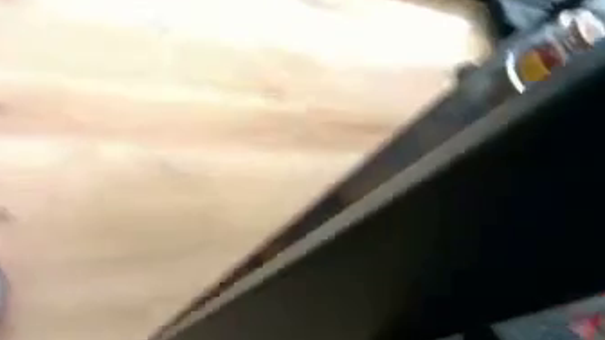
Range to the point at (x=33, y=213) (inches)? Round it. 13 inches
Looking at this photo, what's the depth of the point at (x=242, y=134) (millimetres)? 415 millimetres
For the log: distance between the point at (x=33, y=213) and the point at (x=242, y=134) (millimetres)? 136 millimetres
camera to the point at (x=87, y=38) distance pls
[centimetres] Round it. 39 centimetres
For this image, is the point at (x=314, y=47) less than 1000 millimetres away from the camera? yes
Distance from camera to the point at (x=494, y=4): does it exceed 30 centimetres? yes
